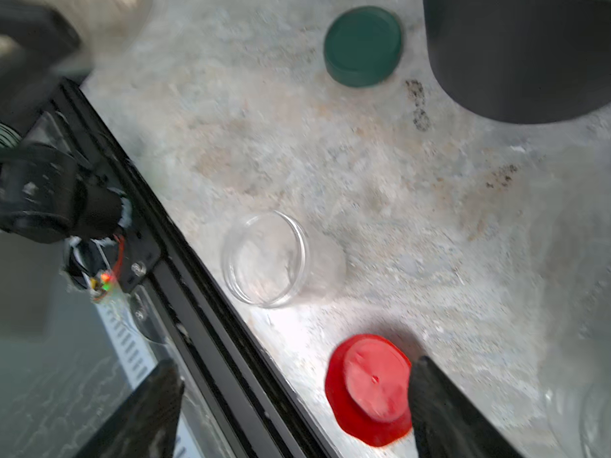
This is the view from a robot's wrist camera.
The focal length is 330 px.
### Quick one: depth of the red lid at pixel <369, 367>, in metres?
about 0.273 m

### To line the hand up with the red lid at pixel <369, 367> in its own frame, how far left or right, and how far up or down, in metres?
right 0.066 m / down 0.159 m

